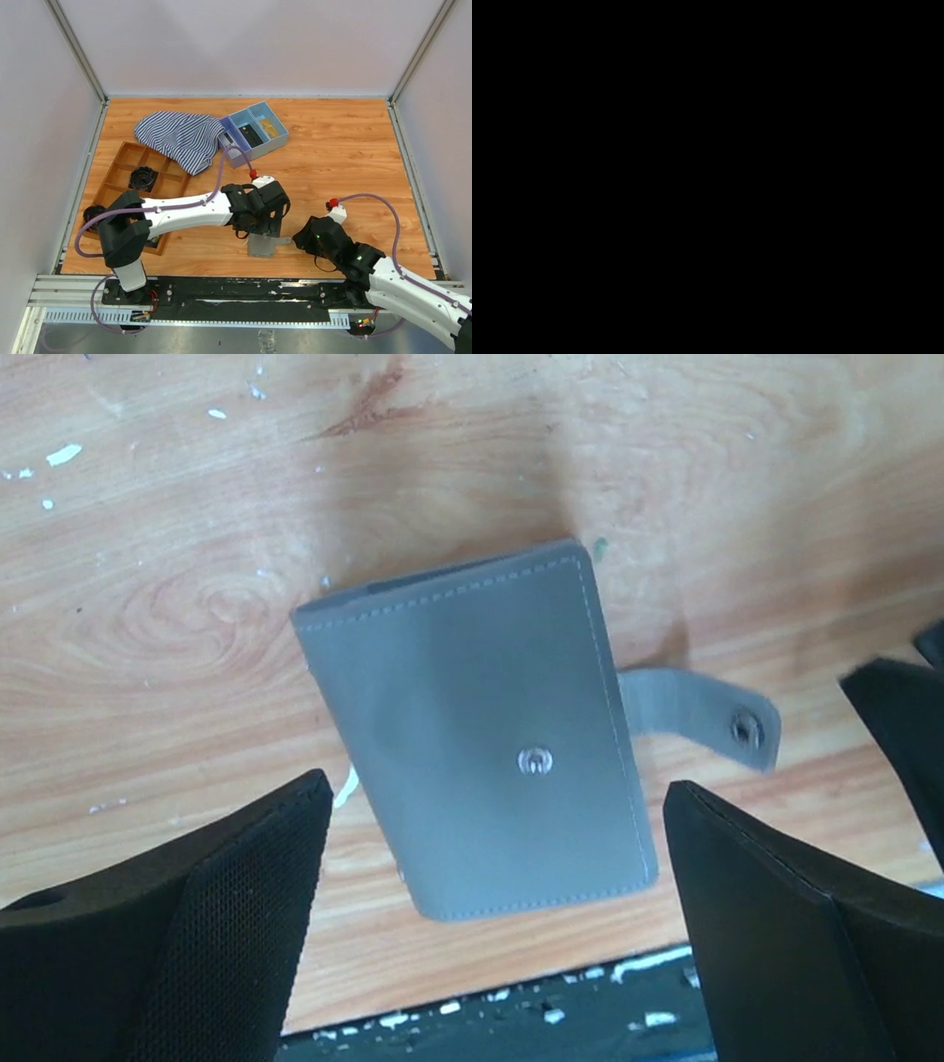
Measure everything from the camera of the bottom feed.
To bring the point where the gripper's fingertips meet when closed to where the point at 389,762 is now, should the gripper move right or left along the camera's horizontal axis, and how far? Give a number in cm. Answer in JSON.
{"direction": "left", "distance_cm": 2.8}

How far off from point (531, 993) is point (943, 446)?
224mm

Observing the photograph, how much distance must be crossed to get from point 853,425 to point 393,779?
0.490ft

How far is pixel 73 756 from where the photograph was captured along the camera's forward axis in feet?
0.631

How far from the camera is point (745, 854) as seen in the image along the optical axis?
0.101m

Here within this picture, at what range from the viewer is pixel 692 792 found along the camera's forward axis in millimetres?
134

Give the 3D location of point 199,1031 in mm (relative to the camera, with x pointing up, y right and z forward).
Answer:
(-45, -38, 89)

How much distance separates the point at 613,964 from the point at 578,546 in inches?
6.69

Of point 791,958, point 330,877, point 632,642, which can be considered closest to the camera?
point 791,958

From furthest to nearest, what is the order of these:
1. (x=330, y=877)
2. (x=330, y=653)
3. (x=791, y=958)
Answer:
(x=330, y=877), (x=330, y=653), (x=791, y=958)

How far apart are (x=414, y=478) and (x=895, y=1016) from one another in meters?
0.144

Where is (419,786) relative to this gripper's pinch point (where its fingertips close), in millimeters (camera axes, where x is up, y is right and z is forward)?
(-1, -20, 25)

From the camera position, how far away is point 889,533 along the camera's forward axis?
0.552 ft

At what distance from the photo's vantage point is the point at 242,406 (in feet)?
0.496

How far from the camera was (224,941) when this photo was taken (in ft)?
0.315

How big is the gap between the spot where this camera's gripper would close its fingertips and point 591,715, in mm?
33

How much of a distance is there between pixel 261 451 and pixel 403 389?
0.037 m

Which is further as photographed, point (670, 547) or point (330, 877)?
point (330, 877)

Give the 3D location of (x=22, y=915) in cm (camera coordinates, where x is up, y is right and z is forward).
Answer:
(-2.2, -4.9, 7.0)

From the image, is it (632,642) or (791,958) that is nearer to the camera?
(791,958)

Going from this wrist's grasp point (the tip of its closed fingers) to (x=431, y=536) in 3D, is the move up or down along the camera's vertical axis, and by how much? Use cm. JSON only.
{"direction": "up", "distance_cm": 6.5}

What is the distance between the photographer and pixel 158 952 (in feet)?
0.257

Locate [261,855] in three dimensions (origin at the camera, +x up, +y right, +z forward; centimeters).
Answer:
(-2.5, -3.6, 11.0)

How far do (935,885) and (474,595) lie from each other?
21.4 centimetres

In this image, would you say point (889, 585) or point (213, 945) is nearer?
point (213, 945)

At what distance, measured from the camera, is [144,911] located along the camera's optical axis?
2.99 inches

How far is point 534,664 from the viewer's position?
157 mm
